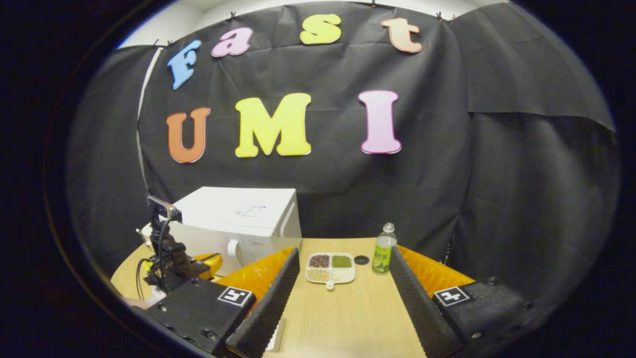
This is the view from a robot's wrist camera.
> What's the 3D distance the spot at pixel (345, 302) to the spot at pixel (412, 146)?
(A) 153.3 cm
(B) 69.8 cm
(B)
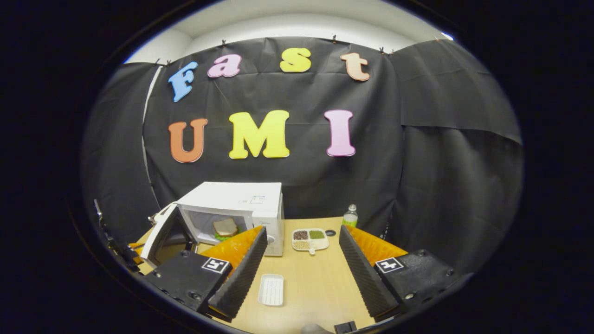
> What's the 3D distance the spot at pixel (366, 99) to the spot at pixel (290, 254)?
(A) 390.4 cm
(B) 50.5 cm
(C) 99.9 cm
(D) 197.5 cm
(C)
